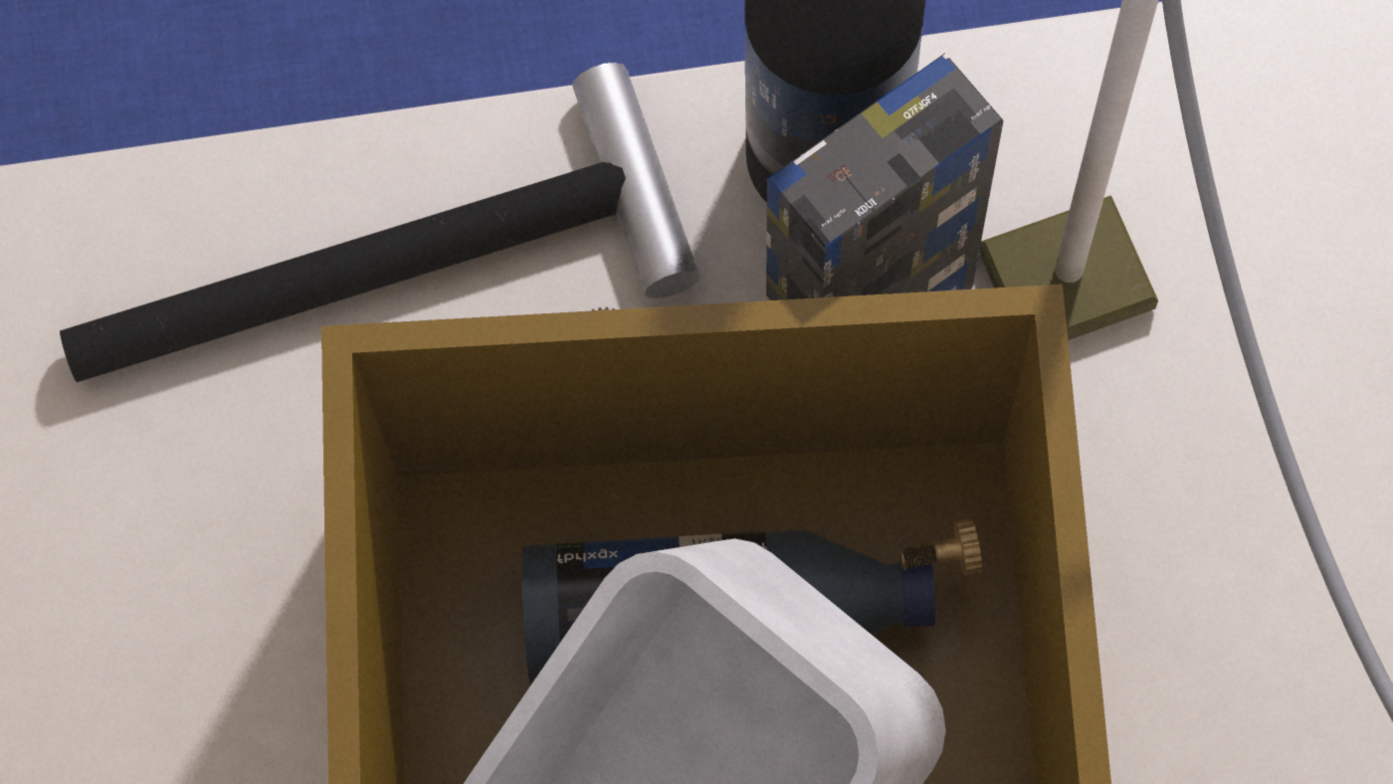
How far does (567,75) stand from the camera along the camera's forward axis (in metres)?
2.451

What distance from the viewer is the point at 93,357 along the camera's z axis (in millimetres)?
1413

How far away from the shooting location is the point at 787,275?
4.337 feet

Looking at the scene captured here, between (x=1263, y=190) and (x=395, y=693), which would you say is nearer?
(x=395, y=693)

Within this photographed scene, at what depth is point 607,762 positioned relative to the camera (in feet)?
4.176

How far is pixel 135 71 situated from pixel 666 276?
1145 millimetres

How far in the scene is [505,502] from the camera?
1408mm

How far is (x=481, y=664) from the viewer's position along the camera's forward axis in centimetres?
138.4

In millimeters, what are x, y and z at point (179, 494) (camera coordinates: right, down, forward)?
(-235, 47, 1415)

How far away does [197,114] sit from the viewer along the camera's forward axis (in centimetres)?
244.6

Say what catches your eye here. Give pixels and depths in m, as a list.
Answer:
- box [888,195]: 1.248 m

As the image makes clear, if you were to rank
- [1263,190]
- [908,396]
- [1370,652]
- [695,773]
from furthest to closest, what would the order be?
[1263,190] → [908,396] → [695,773] → [1370,652]

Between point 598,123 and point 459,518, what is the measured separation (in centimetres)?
19.6

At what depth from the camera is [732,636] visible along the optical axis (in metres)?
1.251

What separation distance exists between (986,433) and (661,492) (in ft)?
0.489

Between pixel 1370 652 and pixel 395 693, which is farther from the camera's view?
pixel 395 693

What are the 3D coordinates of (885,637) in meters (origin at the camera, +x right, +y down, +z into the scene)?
(0.084, 0.109, 1.384)

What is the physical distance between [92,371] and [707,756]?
0.359 meters
